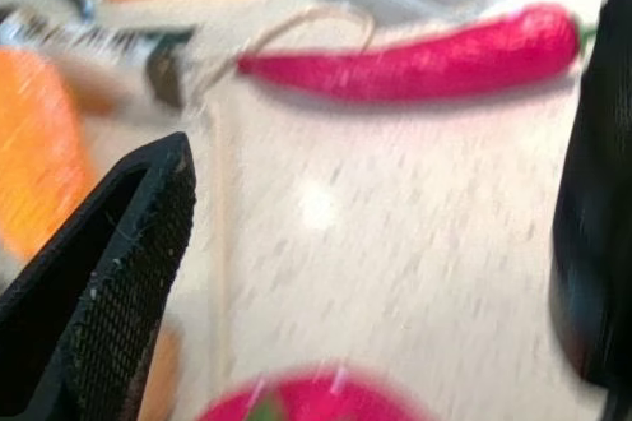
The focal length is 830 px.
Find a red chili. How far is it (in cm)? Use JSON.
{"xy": [505, 52], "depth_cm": 36.4}
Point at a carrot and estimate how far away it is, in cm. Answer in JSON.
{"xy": [23, 151], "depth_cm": 33.2}
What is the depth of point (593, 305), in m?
0.169
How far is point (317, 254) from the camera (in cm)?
31.9
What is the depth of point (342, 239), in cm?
32.3
